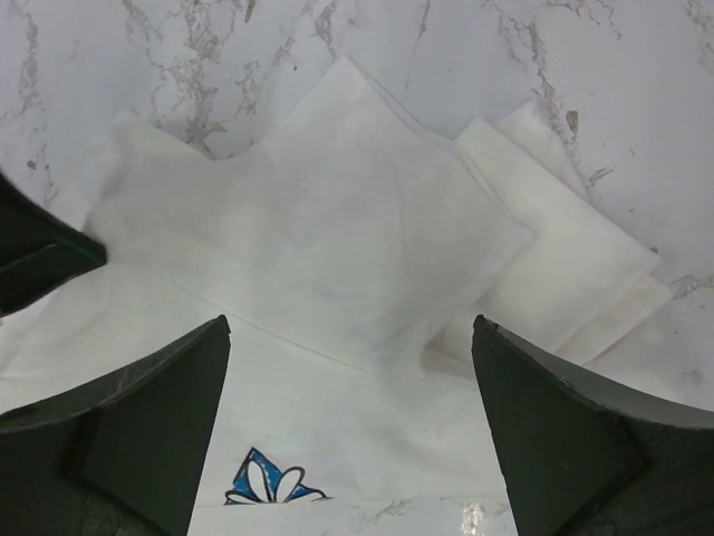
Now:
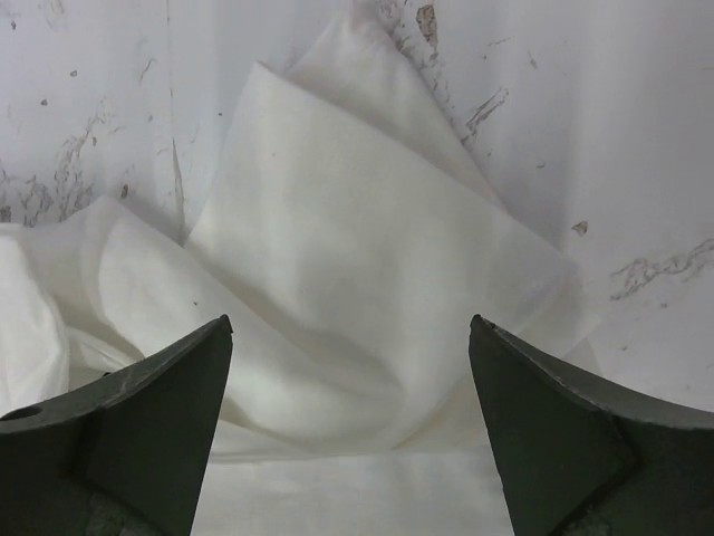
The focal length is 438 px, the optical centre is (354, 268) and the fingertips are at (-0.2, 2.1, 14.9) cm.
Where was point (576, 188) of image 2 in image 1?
[652, 226]
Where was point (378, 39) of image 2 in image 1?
[543, 122]
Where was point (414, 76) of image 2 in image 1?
[561, 146]
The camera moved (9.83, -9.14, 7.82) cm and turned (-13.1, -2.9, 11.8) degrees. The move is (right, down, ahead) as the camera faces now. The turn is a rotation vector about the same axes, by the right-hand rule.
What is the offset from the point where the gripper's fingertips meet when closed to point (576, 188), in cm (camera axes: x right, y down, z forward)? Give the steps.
Same point in image 1: (652, 226)
Lens distortion: small
With the camera's turn undone = (652, 226) rotated by (13.1, 2.9, -11.8) degrees = (680, 47)
Shift in y = 47 - 188 = -141 px
Pixels from centre = 47 - 268 = -221 px
Depth = (focal length * move down - pixels from centre * move ahead) / shift = (438 * (-9.14) - (-221) * 7.82) / (-141) = (-4003.32 - (-1728.22)) / (-141) = -2275.1 / (-141) = 16.1 cm
Right of the camera = (x - centre x) * depth / focal length = (576 - 354) * 16.1 / 438 = 8.2 cm
Down from the camera = (y - centre y) * depth / focal length = (188 - 268) * 16.1 / 438 = -2.9 cm
From the fingertips = (right, down, depth) - fingertips = (8.2, -2.9, 16.1) - (-0.2, 2.1, 14.9) = (8.4, -5.0, 1.2) cm
Between the fingers? no
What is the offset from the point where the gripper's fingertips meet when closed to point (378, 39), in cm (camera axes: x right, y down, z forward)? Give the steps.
Same point in image 1: (543, 122)
Lens distortion: small
With the camera's turn undone = (543, 122) rotated by (13.1, 2.9, -11.8) degrees = (545, -51)
Shift in x = 545 - 378 = 167 px
Pixels from centre = 545 - 354 = 191 px
Depth = (focal length * move right - pixels from centre * move ahead) / shift = (438 * 9.83 - 191 * 7.82) / 167 = (4305.54 - 1493.62) / 167 = 2811.92 / 167 = 16.8 cm
Right of the camera = (x - centre x) * depth / focal length = (378 - 354) * 16.8 / 438 = 0.9 cm
Down from the camera = (y - centre y) * depth / focal length = (39 - 268) * 16.8 / 438 = -8.8 cm
From the fingertips = (right, down, depth) - fingertips = (0.9, -8.8, 16.8) - (-0.2, 2.1, 14.9) = (1.1, -10.9, 1.9) cm
Between the fingers? no
